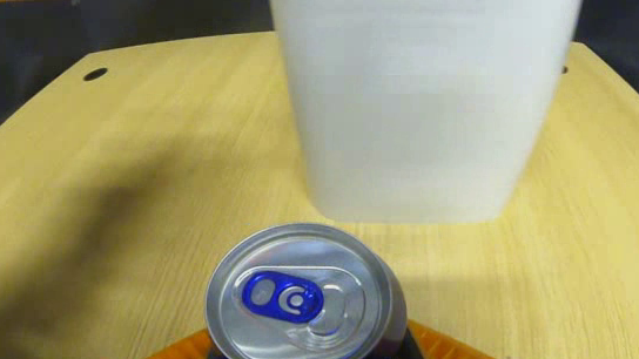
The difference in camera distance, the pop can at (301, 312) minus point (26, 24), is -0.392 m.
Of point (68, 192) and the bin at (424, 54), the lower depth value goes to the bin at (424, 54).
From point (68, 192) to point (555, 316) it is 0.465 m.
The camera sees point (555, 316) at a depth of 0.218 m.
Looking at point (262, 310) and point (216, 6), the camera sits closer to point (262, 310).
